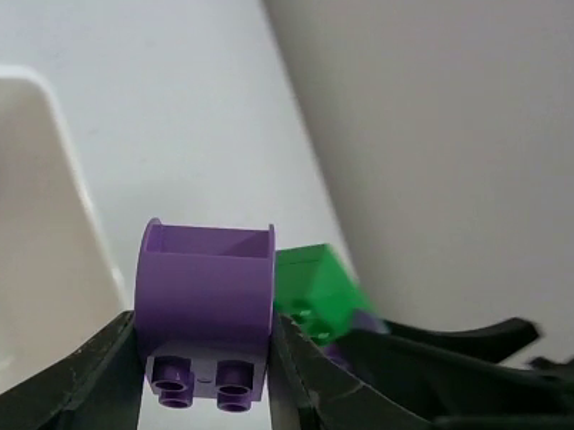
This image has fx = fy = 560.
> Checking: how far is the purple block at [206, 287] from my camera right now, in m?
0.13 m
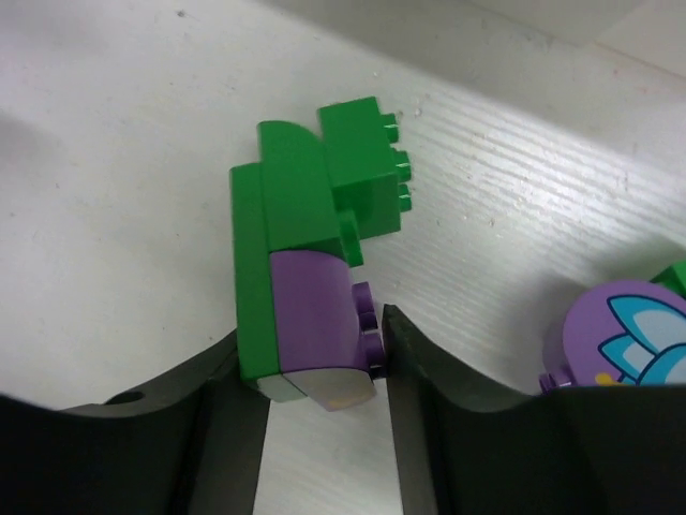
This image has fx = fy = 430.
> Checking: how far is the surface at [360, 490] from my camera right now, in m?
0.17 m
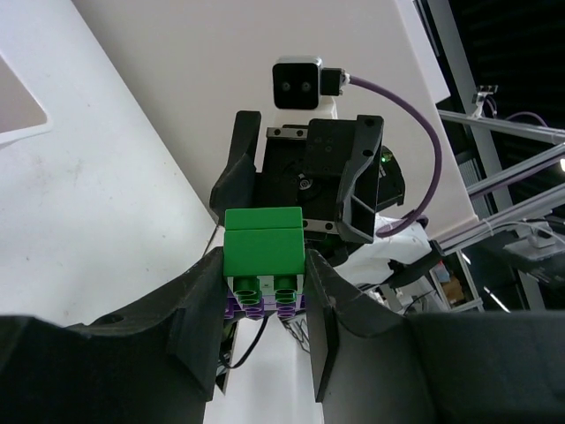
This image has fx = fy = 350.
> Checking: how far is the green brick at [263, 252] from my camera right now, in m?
0.14 m
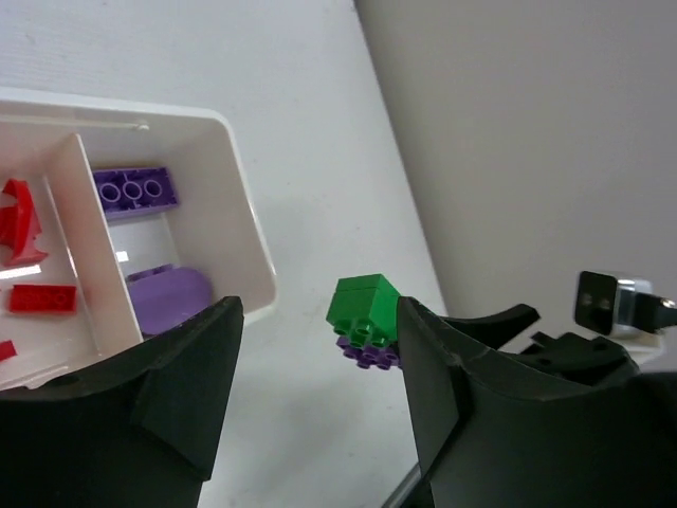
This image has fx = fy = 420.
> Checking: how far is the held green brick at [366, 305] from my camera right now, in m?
0.23 m
